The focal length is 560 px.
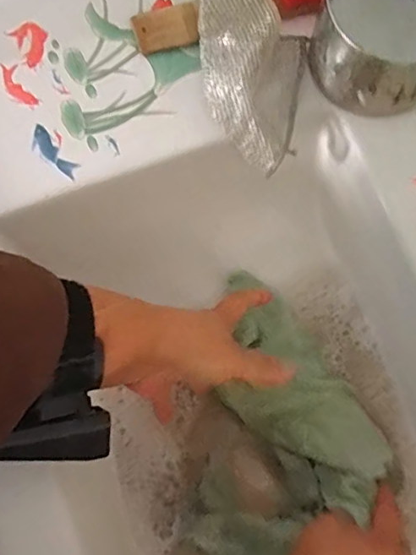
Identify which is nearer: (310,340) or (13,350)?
(13,350)

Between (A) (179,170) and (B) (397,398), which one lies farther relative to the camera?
(B) (397,398)

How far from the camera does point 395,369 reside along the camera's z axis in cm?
49.4

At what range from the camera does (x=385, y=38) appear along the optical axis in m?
0.452

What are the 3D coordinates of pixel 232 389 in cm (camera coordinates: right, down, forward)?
(2.1, 9.4, 47.5)

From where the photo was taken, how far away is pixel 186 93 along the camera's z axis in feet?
1.415

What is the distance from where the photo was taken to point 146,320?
356 mm

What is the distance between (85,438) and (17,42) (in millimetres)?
303

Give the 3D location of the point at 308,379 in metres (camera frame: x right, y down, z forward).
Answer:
(0.086, 0.088, 0.484)

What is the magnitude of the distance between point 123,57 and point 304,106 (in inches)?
5.85

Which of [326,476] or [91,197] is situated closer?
[91,197]

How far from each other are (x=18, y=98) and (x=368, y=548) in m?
0.416

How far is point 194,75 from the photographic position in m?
0.434

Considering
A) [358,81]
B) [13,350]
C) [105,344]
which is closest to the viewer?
[13,350]

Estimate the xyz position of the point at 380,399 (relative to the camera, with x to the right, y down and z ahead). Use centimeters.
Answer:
(15.2, 10.8, 49.3)

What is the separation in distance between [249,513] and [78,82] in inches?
14.52

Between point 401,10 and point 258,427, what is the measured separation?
1.183 feet

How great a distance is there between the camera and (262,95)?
41.7cm

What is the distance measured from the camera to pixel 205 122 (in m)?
0.423

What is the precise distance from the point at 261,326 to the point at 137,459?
153mm

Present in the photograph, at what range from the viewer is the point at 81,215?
1.384 ft

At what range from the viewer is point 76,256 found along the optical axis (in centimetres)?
42.9

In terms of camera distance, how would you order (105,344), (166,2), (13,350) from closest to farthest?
(13,350), (105,344), (166,2)
